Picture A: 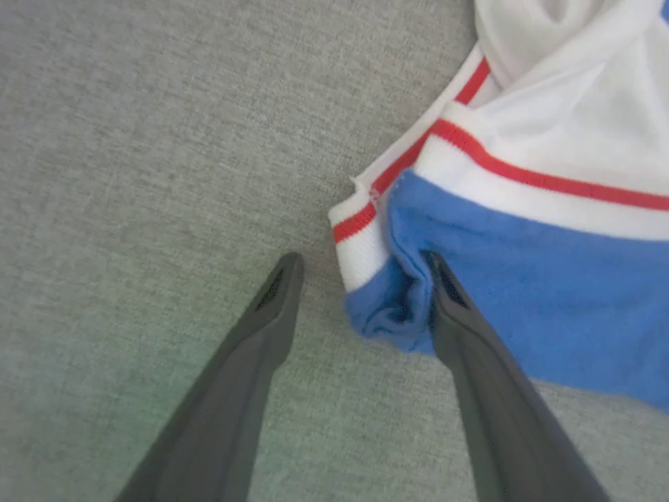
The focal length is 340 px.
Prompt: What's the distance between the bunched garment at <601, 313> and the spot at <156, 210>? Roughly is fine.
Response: Taking depth into account, the bunched garment at <601, 313> and the spot at <156, 210> are 14 cm apart.

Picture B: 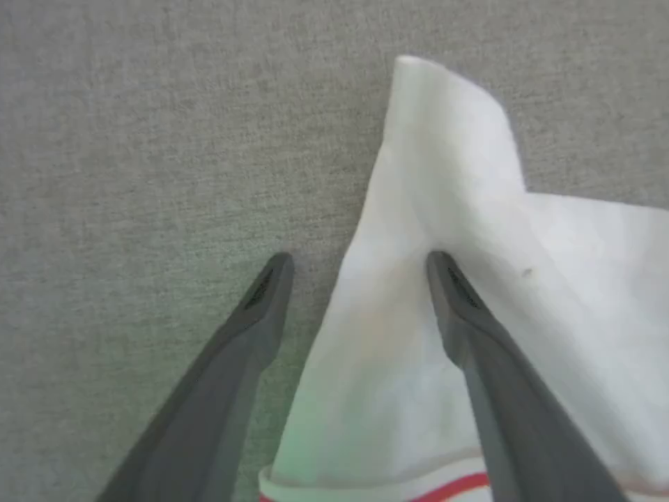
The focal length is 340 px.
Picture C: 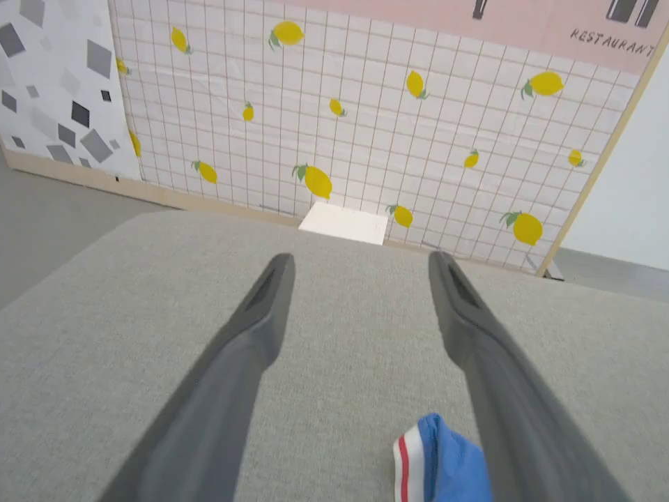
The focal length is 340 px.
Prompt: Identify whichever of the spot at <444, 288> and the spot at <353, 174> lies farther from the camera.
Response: Seen from the camera, of the spot at <444, 288> and the spot at <353, 174> the further one is the spot at <353, 174>.

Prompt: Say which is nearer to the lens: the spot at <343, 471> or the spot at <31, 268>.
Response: Of the spot at <343, 471> and the spot at <31, 268>, the one in front from the camera's view is the spot at <343, 471>.

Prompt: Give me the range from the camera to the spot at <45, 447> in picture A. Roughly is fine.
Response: The z-distance from the camera to the spot at <45, 447> in picture A is 10 cm.

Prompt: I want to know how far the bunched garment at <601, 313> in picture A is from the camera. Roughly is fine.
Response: From where the picture was taken, the bunched garment at <601, 313> in picture A is about 11 cm away.

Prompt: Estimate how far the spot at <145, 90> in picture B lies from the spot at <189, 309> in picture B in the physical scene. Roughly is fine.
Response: The direct distance between the spot at <189, 309> in picture B and the spot at <145, 90> in picture B works out to 6 cm.

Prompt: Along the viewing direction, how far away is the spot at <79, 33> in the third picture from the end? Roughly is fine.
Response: From the lens, the spot at <79, 33> in the third picture from the end is about 9 cm away.

